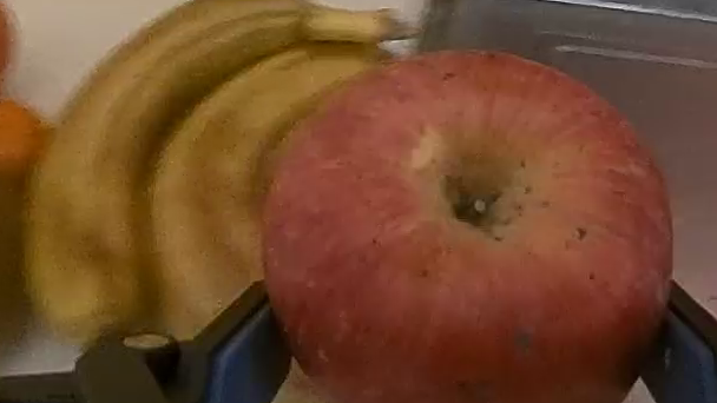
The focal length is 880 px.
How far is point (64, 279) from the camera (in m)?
0.191
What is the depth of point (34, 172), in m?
0.224
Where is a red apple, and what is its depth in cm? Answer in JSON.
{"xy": [467, 236], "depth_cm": 11.4}
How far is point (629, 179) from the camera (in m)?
0.122
